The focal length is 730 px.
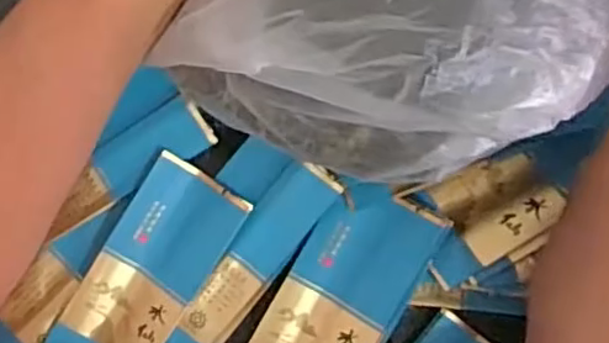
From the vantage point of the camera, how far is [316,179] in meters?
0.37

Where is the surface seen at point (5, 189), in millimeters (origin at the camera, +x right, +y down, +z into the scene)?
(-122, 7, 283)

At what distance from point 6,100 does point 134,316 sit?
0.15 m

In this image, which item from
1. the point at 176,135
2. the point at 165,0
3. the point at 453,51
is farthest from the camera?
the point at 176,135

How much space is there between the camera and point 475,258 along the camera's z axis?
14.93 inches

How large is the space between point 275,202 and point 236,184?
0.02m

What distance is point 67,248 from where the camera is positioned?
0.37 m

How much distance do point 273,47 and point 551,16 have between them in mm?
82

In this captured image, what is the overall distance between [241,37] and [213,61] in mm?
14

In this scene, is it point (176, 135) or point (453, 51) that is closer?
point (453, 51)

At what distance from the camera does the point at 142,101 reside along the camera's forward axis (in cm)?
36.0

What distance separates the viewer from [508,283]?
0.38m

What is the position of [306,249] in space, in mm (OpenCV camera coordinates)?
(0, 40, 377)

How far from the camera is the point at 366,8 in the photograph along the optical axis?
23.4 cm

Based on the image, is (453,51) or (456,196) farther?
(456,196)

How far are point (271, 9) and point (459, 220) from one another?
7.26 inches

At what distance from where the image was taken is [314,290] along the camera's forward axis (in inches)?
14.72

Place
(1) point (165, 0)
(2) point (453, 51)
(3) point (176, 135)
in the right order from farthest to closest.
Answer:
(3) point (176, 135), (1) point (165, 0), (2) point (453, 51)

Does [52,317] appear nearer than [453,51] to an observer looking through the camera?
No

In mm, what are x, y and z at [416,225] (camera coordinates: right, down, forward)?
(52, 27, 370)

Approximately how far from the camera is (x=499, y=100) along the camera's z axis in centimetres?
22.8

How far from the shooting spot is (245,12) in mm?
245

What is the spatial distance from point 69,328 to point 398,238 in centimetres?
17.7
